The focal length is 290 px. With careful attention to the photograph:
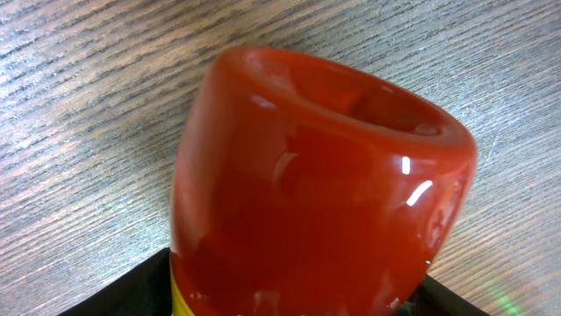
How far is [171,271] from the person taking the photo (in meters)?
0.081

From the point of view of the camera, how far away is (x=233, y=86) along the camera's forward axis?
7.6 centimetres

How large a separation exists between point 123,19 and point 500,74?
0.134 meters

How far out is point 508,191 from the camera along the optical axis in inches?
5.76

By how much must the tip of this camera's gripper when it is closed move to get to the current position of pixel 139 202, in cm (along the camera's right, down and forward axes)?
(-4.8, -1.9, 0.4)

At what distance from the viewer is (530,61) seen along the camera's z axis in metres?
0.112

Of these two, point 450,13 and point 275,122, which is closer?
point 275,122

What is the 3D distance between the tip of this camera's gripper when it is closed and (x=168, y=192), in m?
0.045

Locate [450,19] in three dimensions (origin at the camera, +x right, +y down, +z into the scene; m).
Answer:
(0.059, -0.047, 0.096)

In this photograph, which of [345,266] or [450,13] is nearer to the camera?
[345,266]

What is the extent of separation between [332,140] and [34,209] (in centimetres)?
9.7

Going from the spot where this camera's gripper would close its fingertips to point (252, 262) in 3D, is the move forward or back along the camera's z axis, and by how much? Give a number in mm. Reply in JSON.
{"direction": "back", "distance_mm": 27}

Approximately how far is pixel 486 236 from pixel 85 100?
0.659ft

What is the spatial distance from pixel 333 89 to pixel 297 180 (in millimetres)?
34

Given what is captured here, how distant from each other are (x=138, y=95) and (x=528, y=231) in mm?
218

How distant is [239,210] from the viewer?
7.2 centimetres

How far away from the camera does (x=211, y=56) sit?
0.084 meters

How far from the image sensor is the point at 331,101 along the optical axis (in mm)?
89

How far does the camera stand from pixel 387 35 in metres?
0.093

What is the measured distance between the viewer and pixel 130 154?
3.58 inches

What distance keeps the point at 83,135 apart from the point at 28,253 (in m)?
0.051

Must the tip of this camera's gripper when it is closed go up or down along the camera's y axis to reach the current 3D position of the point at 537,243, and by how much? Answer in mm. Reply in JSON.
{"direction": "down", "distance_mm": 19}

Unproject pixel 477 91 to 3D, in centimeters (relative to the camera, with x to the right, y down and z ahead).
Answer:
(7.9, -2.6, 11.2)

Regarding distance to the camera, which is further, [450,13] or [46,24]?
[450,13]

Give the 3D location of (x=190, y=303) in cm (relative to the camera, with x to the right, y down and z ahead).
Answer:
(-2.2, 3.6, 7.0)
